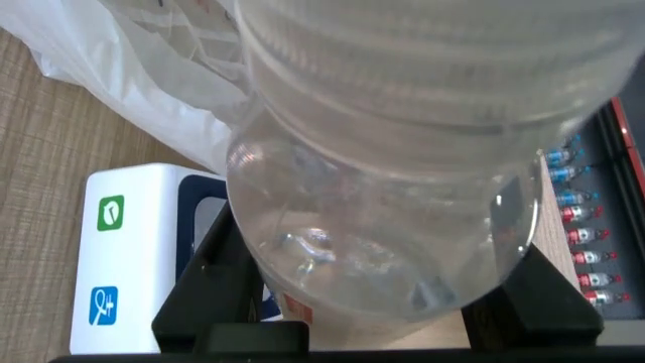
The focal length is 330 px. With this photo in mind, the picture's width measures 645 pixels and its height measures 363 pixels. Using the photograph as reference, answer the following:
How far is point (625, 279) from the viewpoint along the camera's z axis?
6.264ft

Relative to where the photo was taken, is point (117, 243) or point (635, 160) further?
point (635, 160)

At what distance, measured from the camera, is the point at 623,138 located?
2054 millimetres

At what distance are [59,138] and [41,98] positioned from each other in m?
0.022

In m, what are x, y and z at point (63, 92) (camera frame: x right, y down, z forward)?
(-0.142, -0.049, 0.180)

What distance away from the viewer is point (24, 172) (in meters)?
0.157

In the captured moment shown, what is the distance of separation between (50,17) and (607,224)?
8.741ft

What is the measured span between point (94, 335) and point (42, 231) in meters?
0.057

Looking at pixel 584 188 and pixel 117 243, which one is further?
pixel 584 188

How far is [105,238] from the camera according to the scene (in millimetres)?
165

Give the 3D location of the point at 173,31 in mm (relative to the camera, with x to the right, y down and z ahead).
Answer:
(-122, -123, 270)

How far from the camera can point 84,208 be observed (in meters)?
0.178

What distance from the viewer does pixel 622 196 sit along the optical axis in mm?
2031

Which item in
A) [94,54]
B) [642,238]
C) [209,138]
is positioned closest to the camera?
[94,54]

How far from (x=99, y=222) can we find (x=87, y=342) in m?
0.057

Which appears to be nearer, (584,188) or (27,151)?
(27,151)

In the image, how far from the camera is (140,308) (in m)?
0.151

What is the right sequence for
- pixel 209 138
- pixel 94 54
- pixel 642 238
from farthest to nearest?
pixel 642 238 → pixel 209 138 → pixel 94 54

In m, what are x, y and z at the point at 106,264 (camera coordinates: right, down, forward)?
(-0.106, 0.042, 0.161)

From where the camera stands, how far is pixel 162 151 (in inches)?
9.20

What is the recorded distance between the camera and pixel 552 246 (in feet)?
0.861

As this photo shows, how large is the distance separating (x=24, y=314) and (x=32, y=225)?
40 mm

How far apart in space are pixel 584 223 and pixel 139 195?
2541mm
